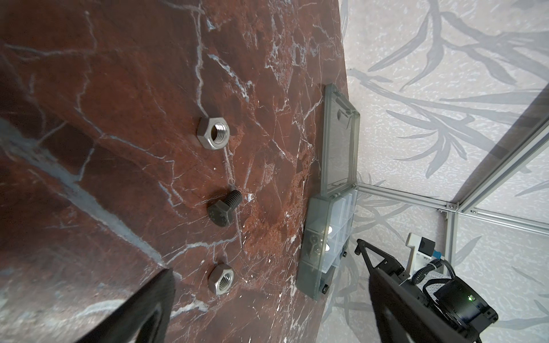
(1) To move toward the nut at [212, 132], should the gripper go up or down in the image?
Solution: Up.
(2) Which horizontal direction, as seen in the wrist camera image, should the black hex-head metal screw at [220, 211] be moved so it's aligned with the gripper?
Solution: Right.
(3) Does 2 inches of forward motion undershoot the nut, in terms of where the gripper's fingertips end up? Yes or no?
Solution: Yes.
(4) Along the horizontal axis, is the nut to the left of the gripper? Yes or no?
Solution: Yes.
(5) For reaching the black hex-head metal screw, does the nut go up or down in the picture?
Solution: Down.
